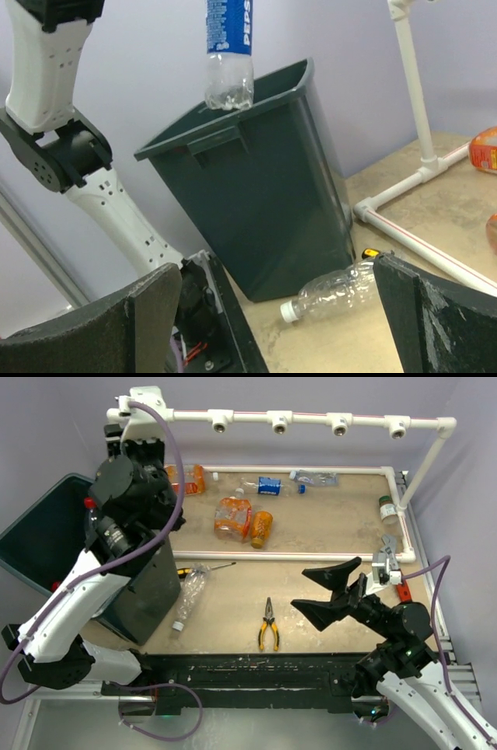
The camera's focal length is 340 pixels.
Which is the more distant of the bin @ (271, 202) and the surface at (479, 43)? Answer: surface at (479, 43)
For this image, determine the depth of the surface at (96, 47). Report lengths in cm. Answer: 70.7
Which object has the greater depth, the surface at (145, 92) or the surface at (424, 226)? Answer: surface at (145, 92)
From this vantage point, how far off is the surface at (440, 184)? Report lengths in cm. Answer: 69.4
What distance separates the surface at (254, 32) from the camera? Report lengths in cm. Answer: 78.5
